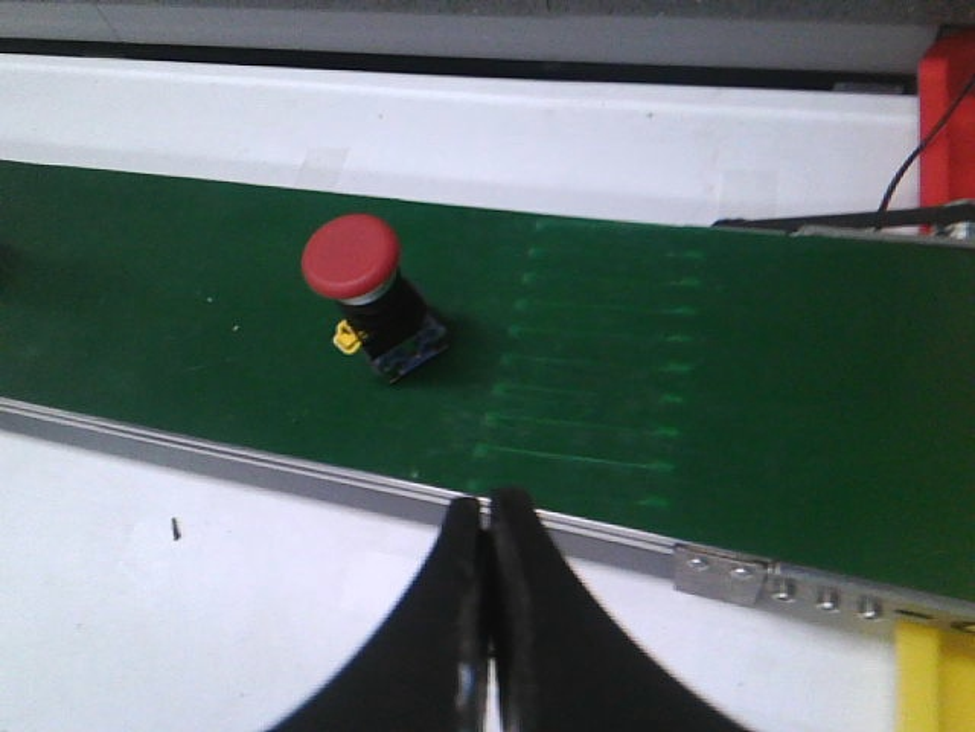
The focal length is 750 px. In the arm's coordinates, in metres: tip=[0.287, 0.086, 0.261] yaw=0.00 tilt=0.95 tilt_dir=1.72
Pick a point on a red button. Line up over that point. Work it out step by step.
Red button: pixel (351, 255)
Spot straight below the gripper: (601, 710)
Gap right in the picture ≈ -0.073 m
Gap up in the picture ≈ 0.146 m
Picture right, in the arm's axes = (cos(yaw), sin(yaw)) = (cos(0.00), sin(0.00)) = (1.000, 0.000)
Picture up, in the arm's axes = (-sin(yaw), cos(yaw)) = (0.000, 1.000)
Move = gap right · picture right + gap up · picture up = -0.073 · (1.000, 0.000) + 0.146 · (0.000, 1.000) = (-0.073, 0.146) m
Goal = tip + move = (0.287, 0.086) + (-0.073, 0.146) = (0.214, 0.232) m
Distance to move = √((-0.073)² + 0.146²) = 0.163 m
Lined up before moving (within 0.02 m)? 0.163 ≥ 0.02, so no
